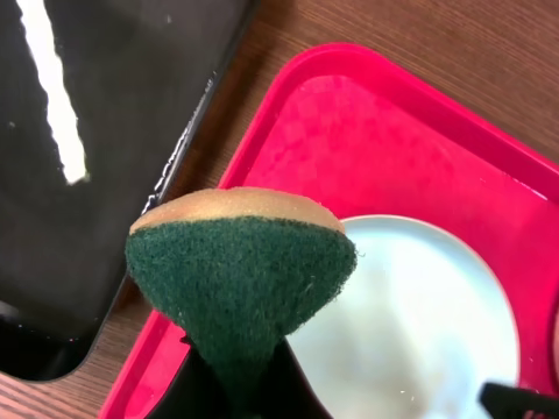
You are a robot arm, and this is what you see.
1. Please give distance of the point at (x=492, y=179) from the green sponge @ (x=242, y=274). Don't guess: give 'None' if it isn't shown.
9.8 inches
